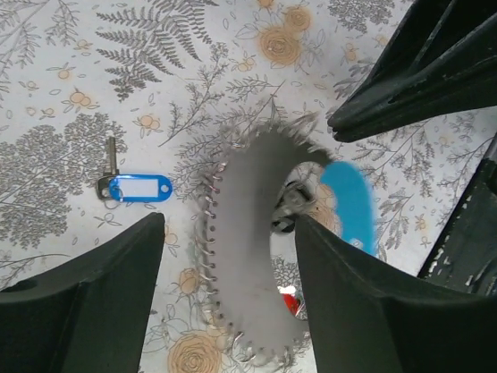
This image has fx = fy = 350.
which direction does the metal key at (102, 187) have to move sideways to be centered in the pic? Answer in JSON.
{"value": "right"}

The spot occupied by the blue tag at (143, 189) is where the metal key at (102, 187) needs to end up; what move in the camera's left/right, up/down and forward/back directions gets it there? Answer in centimetres. Count right and up and forward as positive. Answer in JSON.
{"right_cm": 3.1, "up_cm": -0.2, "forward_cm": 0.6}

In terms of width, is the blue tag smaller than 0.9 cm? Answer in JSON.
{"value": false}

